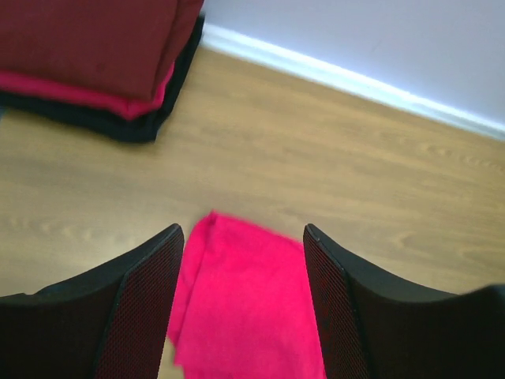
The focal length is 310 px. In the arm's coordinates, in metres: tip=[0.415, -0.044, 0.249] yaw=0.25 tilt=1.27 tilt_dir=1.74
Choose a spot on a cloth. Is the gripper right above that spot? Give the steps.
Cloth: at (242, 323)
Going straight down, the gripper lands at: (202, 277)
Offset right in the picture ~ 0.048 m
Offset up in the picture ~ -0.049 m
Picture right, in the arm's axes = (cos(yaw), sin(yaw)) = (cos(0.25), sin(0.25)) = (0.969, 0.247)
Picture up, in the arm's axes = (-sin(yaw), cos(yaw)) = (-0.247, 0.969)
Move = offset right * picture right + offset up * picture up = 0.048 * (0.969, 0.247) + (-0.049) * (-0.247, 0.969) = (0.059, -0.036) m
New position = tip + move = (0.415, -0.044) + (0.059, -0.036) = (0.474, -0.080) m
Length of the move = sqrt(0.059**2 + (-0.036)**2) = 0.069 m
Lined up (within 0.02 m)? 0.069 >= 0.02, so no
